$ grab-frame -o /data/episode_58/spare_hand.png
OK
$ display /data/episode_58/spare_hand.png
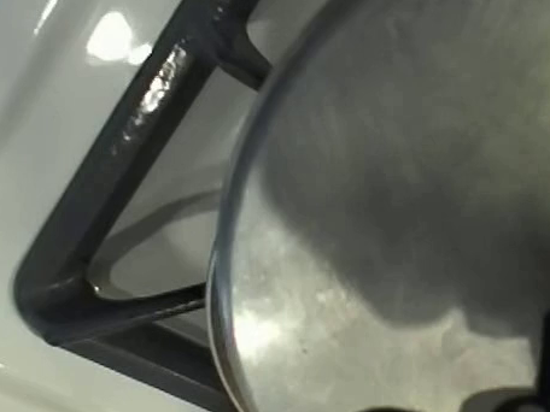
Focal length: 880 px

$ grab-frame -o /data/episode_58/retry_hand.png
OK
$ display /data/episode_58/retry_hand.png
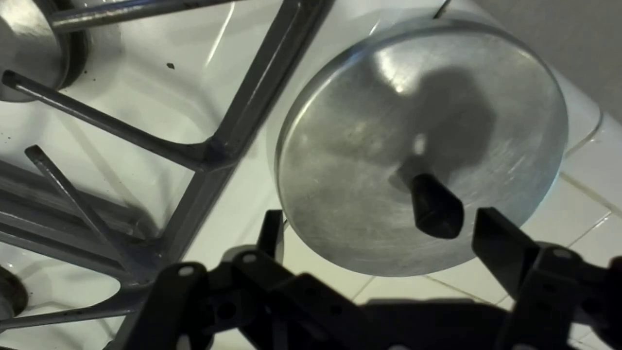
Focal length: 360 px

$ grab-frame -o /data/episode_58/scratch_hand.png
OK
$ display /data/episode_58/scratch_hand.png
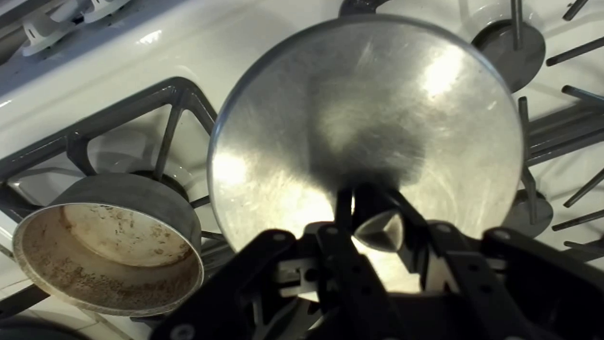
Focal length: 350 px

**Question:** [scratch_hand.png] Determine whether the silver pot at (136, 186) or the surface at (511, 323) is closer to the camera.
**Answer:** The surface at (511, 323), it seems.

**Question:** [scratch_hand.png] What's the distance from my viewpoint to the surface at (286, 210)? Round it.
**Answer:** I'd estimate 17 centimeters.

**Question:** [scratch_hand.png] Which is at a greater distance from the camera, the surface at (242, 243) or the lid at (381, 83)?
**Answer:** I think the surface at (242, 243).

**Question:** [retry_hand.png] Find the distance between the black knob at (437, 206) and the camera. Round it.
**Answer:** Approximately 16 centimeters.

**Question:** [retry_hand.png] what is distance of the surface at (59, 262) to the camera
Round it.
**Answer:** Maybe 29 centimeters.

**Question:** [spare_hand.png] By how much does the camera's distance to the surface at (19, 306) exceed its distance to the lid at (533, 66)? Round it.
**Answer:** Close to 18 centimeters.

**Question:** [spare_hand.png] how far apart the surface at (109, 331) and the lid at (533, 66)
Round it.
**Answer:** I get 21 centimeters.

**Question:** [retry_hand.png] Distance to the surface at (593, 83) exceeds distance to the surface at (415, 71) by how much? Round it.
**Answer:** I'd say 104 centimeters.

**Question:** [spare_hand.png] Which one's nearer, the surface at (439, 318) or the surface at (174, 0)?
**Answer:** The nearer one is the surface at (439, 318).

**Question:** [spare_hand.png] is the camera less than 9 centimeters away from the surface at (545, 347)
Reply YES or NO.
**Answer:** NO.

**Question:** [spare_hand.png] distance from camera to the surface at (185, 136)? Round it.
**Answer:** Close to 34 centimeters.

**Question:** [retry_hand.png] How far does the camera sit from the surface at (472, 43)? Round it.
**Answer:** Depth: 15 centimeters.

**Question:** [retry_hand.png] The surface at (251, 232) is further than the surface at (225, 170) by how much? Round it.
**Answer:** Looks like 4 centimeters.

